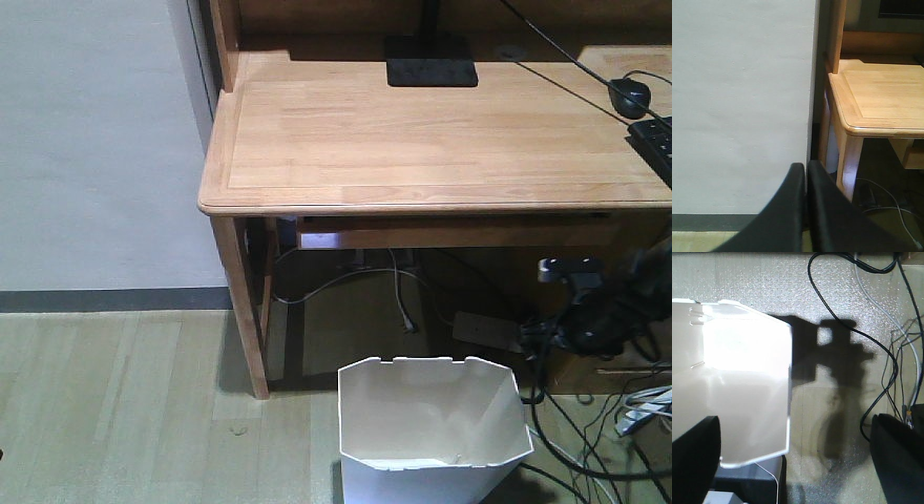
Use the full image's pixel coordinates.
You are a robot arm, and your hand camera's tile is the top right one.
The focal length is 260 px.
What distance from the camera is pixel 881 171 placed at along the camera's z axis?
60.11 inches

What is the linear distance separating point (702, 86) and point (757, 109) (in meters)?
0.177

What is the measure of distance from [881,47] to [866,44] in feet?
0.184

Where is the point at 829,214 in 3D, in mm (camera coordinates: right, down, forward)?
(9, 26, 76)

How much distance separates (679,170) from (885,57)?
0.856 meters

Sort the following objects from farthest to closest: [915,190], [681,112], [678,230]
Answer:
[915,190] > [678,230] > [681,112]

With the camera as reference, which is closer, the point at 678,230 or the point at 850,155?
the point at 850,155

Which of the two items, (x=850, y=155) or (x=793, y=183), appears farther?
(x=850, y=155)

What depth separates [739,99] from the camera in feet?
2.655

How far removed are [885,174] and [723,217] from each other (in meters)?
0.914

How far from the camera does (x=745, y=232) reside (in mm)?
67

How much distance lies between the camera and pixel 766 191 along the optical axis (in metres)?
1.038

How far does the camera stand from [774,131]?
878mm

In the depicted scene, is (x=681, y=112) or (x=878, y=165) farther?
(x=878, y=165)

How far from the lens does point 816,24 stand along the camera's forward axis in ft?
2.263

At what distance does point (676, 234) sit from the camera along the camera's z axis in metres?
1.132

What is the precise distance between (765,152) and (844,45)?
1.598ft

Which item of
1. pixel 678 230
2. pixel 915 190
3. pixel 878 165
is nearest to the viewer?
pixel 678 230

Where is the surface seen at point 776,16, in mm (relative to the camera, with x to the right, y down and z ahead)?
(-58, -289, 675)

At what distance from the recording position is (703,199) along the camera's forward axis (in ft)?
3.458

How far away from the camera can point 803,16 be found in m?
0.674

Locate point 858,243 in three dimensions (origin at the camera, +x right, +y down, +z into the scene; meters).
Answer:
(0.014, 0.027, 0.061)

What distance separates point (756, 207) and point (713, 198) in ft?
0.576
